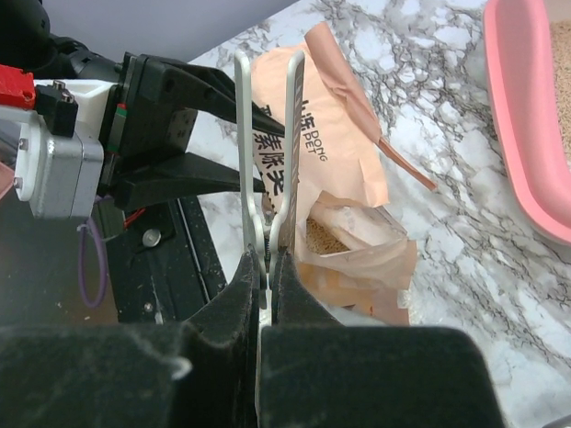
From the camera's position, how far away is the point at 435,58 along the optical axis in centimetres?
53.1

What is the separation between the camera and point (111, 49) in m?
0.655

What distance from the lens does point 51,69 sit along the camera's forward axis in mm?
226

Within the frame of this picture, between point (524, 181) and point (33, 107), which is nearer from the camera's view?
point (33, 107)

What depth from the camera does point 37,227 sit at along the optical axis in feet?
2.001

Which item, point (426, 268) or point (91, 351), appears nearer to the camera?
point (91, 351)

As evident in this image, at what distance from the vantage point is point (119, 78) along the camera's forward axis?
0.683ft

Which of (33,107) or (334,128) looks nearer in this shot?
(33,107)

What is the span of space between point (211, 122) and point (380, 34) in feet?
1.027

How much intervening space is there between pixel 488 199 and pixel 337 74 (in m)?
0.246

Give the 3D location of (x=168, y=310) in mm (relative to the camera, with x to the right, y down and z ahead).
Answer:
(-153, 128, 473)

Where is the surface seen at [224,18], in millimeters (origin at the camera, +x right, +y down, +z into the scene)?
(-117, -375, 689)

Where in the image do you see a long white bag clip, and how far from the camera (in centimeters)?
[245, 129], 13.4 centimeters

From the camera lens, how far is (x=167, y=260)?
0.509m

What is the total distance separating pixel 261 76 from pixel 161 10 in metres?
0.431

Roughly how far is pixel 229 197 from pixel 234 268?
0.365 feet

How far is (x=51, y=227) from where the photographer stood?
59.9cm

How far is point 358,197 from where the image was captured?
285 mm
